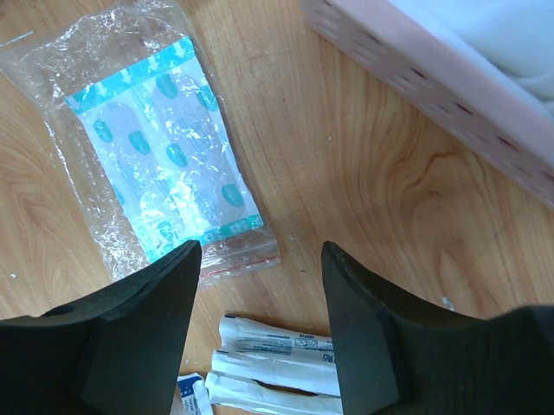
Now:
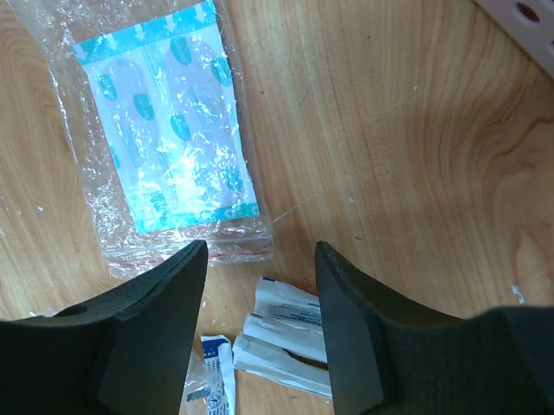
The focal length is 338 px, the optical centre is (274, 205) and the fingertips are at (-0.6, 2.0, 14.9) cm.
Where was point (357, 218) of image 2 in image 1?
[300, 253]
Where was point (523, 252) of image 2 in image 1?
[444, 267]
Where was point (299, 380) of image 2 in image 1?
[270, 407]
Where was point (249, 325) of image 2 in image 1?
[216, 361]
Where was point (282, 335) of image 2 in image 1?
[247, 367]
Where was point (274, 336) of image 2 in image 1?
[241, 369]
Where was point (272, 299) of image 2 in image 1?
[235, 335]
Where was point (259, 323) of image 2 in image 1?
[224, 359]
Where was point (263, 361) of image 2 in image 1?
[234, 393]
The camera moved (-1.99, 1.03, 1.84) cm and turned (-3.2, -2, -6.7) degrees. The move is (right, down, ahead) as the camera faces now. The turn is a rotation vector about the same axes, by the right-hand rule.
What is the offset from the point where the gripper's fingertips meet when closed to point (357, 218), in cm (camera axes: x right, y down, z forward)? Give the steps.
In image 1: (300, 253)
Lens distortion: small
With the camera's turn undone = (300, 253) rotated by (3.2, 2, 6.7) degrees = (307, 237)
Shift in x = 307 − 357 = -50 px
Pixels from centre = 307 − 274 = 33 px
Depth = (focal length × move right − pixels from centre × move ahead) / shift = (338 × (-1.99) − 33 × 1.84) / (-50) = (-672.62 − 60.72) / (-50) = -733.34 / (-50) = 14.7 cm
Right of the camera = (x − centre x) × depth / focal length = (357 − 274) × 14.7 / 338 = 3.6 cm
Down from the camera = (y − centre y) × depth / focal length = (218 − 205) × 14.7 / 338 = 0.6 cm
From the fingertips = (right, down, depth) − fingertips = (3.6, 0.6, 14.7) − (-0.6, 2.0, 14.9) = (4.2, -1.4, -0.2) cm
If I closed now, would that point be between the fingertips? maybe
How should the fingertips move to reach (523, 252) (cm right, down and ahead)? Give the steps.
In image 1: (444, 267)
Lens distortion: small
With the camera's turn undone = (444, 267) rotated by (3.2, 2, 6.7) degrees = (450, 269)
Shift in x = 450 − 523 = -73 px
Pixels from centre = 450 − 274 = 176 px
Depth = (focal length × move right − pixels from centre × move ahead) / shift = (338 × (-1.99) − 176 × 1.84) / (-73) = (-672.62 − 323.84) / (-73) = -996.46 / (-73) = 13.7 cm
Right of the camera = (x − centre x) × depth / focal length = (523 − 274) × 13.7 / 338 = 10.1 cm
Down from the camera = (y − centre y) × depth / focal length = (252 − 205) × 13.7 / 338 = 1.9 cm
From the fingertips = (right, down, depth) − fingertips = (10.1, 1.9, 13.7) − (-0.6, 2.0, 14.9) = (10.7, -0.1, -1.2) cm
If I closed now, would that point be between the fingertips? no
